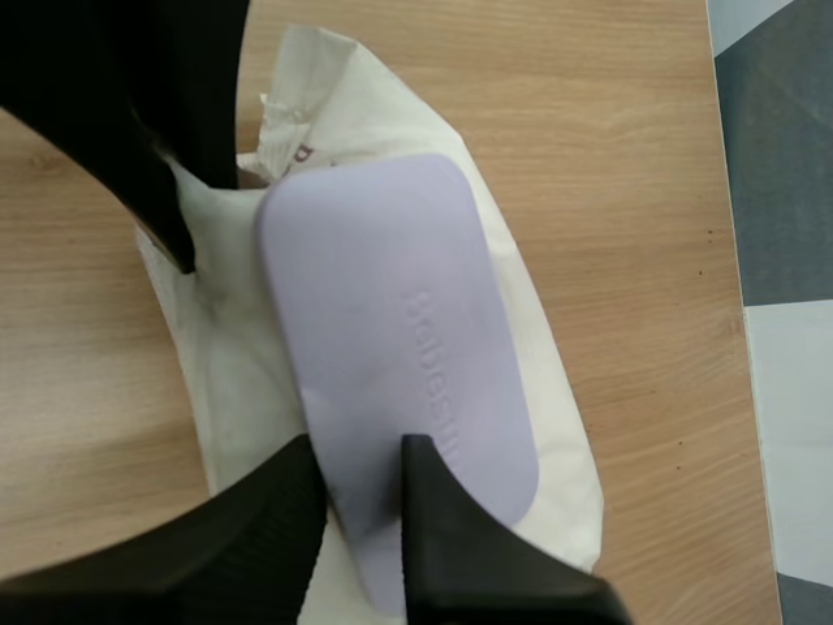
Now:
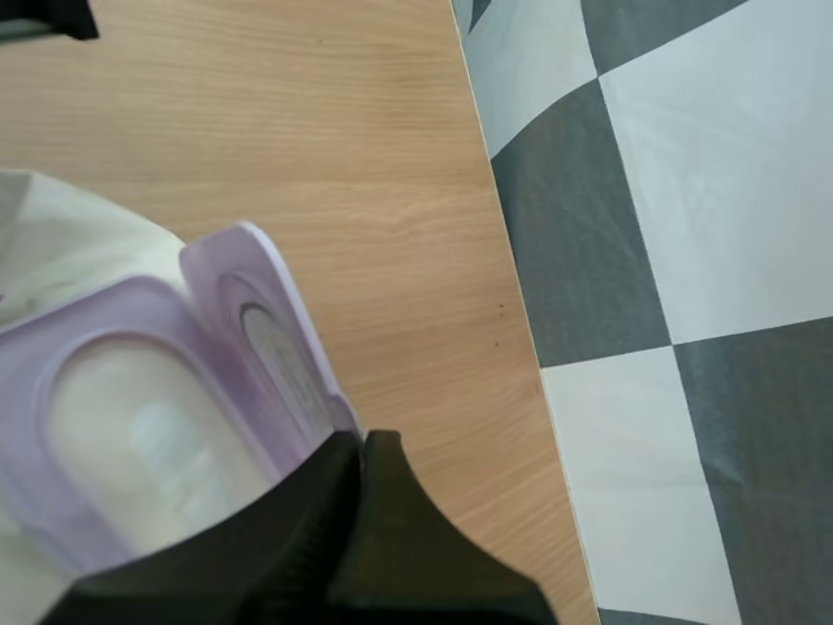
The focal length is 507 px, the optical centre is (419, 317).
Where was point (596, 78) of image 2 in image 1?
out of view
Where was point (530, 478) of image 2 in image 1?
[720, 423]
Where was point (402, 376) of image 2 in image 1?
[601, 295]
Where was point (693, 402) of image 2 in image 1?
out of view
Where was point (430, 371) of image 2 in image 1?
[629, 293]
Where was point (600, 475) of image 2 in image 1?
[796, 433]
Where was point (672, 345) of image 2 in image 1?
out of view
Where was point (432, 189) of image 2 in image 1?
[649, 92]
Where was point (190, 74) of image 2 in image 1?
out of view
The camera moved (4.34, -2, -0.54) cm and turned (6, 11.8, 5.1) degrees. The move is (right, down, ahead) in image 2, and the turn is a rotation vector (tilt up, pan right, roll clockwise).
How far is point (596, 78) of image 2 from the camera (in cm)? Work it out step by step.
Same point in image 1: out of view, so can't triangulate
Depth ≈ 29.4 cm
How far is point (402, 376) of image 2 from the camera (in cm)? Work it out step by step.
Same point in image 1: (601, 295)
Lens distortion: small
Without the rotation = (601, 295) rotated by (-6, -11.8, -5.1) degrees = (490, 337)
Disparity in x = 490 − 402 = 88 px
Pixels from centre = 490 − 419 = 71 px
Depth = (focal length × move right − pixels from centre × move ahead) / disparity = (507 × 4.34 − 71 × (-0.54)) / 88 = (2200.38 − (-38.34)) / 88 = 2238.72 / 88 = 25.4 cm
